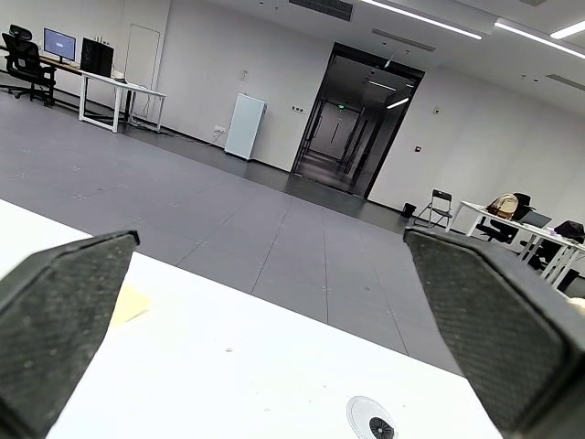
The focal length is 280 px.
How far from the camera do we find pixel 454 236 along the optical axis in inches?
2.95

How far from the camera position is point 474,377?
0.066m

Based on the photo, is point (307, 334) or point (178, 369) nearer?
point (178, 369)

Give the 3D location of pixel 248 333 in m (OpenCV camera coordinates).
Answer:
(-0.056, 0.145, 0.386)

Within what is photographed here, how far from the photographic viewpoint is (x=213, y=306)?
41.0 cm

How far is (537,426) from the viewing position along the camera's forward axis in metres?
0.049

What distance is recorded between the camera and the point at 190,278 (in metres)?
0.453

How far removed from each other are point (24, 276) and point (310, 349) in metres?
0.386

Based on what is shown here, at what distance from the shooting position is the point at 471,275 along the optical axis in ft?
0.214

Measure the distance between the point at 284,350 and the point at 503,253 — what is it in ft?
1.168

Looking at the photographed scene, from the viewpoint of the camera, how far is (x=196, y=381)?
299 mm

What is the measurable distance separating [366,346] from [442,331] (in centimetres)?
40.5

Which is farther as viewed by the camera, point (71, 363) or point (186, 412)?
point (186, 412)

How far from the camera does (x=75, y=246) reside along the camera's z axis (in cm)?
6.9

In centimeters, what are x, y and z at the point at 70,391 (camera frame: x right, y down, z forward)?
(-5.2, 3.9, 6.5)

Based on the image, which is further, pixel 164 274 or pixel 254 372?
pixel 164 274

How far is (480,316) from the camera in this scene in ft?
0.206

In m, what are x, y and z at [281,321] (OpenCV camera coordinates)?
(-0.010, 0.143, 0.428)

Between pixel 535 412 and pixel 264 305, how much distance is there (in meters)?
0.420

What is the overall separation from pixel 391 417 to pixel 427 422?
0.050 m

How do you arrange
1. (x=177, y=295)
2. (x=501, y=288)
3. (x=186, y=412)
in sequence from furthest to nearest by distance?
(x=177, y=295) > (x=186, y=412) > (x=501, y=288)

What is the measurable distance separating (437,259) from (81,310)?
0.095 m

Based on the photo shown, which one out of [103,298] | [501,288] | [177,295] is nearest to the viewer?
[501,288]
